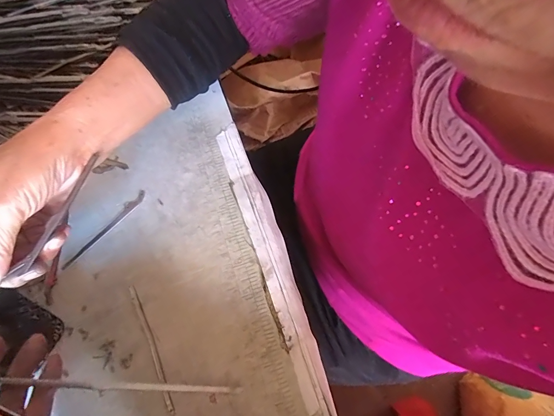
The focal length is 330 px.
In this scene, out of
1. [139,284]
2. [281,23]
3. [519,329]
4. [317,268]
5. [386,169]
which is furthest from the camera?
[317,268]

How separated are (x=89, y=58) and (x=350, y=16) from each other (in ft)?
0.83

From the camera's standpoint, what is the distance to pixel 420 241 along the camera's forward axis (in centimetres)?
22.1

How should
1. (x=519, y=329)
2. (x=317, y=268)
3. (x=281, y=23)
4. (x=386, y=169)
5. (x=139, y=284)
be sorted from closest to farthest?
(x=519, y=329) → (x=386, y=169) → (x=139, y=284) → (x=281, y=23) → (x=317, y=268)

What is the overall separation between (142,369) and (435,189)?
24.4 cm

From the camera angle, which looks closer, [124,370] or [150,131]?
[124,370]

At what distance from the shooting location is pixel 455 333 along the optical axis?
0.573 feet

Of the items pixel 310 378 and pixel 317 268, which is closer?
pixel 310 378

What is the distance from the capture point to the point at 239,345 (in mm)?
254

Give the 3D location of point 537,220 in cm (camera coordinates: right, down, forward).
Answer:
(11.7, 0.5, 15.1)

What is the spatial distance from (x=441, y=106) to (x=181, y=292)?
229 mm

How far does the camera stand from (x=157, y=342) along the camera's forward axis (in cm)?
25.3

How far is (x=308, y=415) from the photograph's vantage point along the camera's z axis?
23.8cm

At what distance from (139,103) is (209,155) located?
0.08 m

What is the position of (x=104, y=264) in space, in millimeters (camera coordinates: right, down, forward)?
(-145, 47, 273)

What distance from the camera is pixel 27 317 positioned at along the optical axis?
0.26 m

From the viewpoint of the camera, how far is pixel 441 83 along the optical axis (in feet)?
0.64

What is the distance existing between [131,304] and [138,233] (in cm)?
5.9

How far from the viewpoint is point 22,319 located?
258 mm

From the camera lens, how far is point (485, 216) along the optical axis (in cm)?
17.9

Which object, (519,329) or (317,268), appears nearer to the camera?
(519,329)

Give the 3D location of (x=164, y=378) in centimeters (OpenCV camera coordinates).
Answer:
(-8.4, 12.5, 24.4)

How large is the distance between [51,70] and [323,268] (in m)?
0.35
